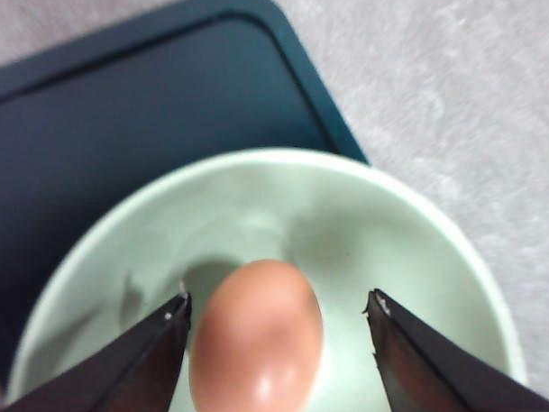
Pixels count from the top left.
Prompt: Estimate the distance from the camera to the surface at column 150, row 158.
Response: 0.169 m

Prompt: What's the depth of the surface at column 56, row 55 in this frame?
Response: 0.167 m

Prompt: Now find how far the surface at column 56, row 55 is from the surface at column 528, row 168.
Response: 0.220 m

